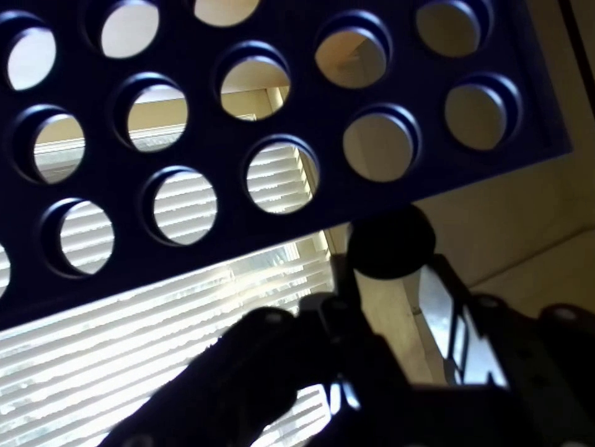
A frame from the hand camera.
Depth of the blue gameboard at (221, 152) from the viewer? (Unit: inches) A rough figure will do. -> Estimated at 6 in.
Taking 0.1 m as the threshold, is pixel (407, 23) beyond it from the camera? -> Yes.
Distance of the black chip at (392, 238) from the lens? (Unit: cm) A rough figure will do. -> That's 16 cm.
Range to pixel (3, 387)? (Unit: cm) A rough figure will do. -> I'd say 57 cm.
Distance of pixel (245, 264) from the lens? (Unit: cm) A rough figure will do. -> Somewhere near 73 cm.
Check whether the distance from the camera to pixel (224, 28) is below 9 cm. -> No.
